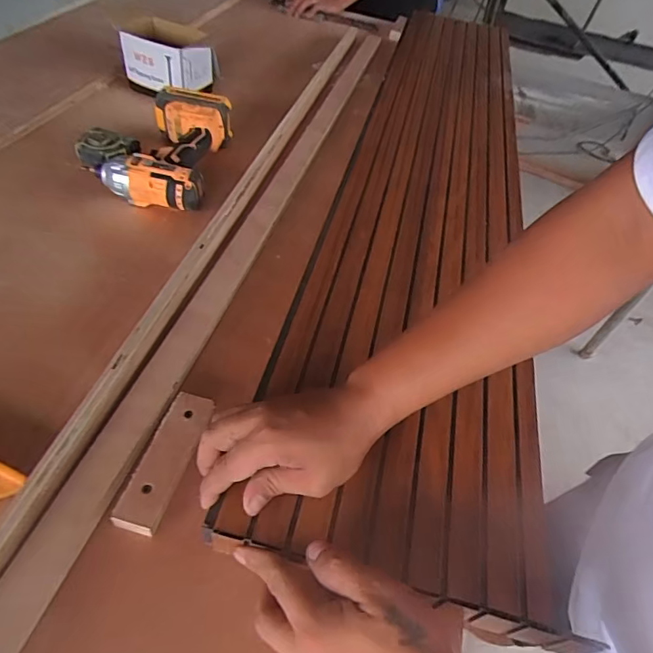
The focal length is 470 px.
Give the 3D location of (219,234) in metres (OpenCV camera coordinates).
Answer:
(-0.134, -0.115, 0.597)

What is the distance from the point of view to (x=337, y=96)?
95.2 centimetres

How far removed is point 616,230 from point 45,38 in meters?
1.033

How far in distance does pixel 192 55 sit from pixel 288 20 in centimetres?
59.4

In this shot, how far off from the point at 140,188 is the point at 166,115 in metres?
0.177

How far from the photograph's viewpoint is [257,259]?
0.609 meters

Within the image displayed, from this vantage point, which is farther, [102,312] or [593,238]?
[102,312]

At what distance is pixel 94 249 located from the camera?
60.6 cm

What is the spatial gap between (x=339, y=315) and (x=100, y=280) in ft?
0.963

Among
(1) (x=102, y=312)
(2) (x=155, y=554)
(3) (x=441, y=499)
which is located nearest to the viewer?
(2) (x=155, y=554)

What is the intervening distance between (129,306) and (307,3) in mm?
1135

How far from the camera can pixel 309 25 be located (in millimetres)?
1275

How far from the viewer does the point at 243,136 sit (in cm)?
89.2

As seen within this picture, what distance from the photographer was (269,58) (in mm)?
1125

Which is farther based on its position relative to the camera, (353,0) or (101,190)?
(353,0)

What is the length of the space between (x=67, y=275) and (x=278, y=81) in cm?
74.6

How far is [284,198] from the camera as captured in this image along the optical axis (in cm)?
70.6

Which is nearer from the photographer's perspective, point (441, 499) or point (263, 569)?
point (263, 569)

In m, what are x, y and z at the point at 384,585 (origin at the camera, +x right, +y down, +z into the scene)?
(0.038, 0.168, 0.308)

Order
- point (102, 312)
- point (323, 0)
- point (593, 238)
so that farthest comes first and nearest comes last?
point (323, 0)
point (102, 312)
point (593, 238)

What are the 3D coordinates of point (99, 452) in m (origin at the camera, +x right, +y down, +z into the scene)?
(-0.193, 0.107, 0.404)

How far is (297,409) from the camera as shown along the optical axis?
0.369 metres

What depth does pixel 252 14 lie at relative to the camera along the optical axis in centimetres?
123.8
